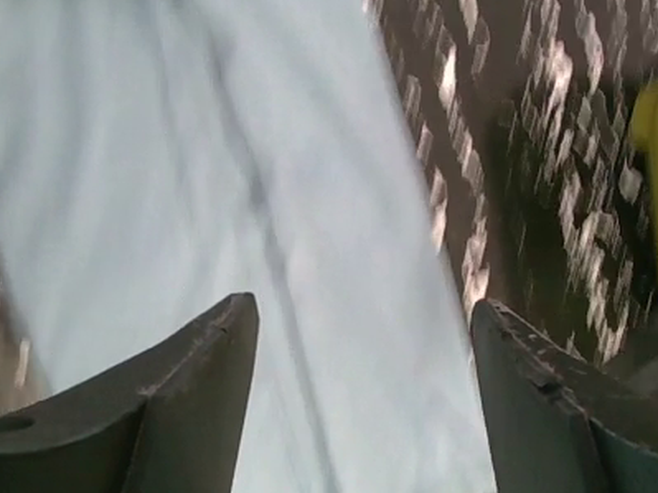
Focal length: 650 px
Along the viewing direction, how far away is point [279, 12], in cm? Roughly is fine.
Depth: 38 cm.
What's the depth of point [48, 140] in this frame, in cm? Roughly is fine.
That's 31 cm.
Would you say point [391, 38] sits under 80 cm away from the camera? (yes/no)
yes
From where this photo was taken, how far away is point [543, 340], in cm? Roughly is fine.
It's roughly 11 cm from the lens.
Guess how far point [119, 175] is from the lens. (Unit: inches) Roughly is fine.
It's about 13 in away.
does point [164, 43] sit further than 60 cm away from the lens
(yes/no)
no
